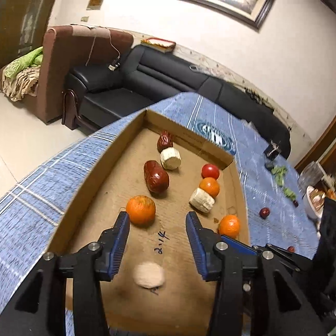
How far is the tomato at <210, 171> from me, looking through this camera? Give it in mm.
261 mm
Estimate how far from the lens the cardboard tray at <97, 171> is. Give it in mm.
158 mm
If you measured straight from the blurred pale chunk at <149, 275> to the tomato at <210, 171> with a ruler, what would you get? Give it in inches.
7.4 in
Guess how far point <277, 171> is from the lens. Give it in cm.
48.3 cm
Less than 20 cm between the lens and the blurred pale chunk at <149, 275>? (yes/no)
yes
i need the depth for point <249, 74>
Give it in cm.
121.4 cm
